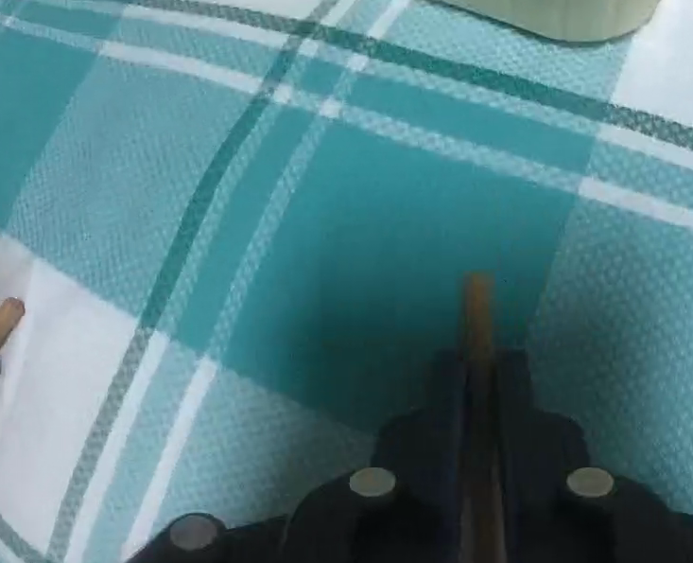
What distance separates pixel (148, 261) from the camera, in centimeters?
15.4 centimeters.
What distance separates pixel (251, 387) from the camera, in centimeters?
13.7 centimeters.
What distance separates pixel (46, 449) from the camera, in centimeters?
14.6 centimeters.
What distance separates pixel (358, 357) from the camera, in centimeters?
13.3 centimeters.
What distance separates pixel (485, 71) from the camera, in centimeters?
14.5 centimeters.
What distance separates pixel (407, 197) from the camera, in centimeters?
14.0 centimeters.
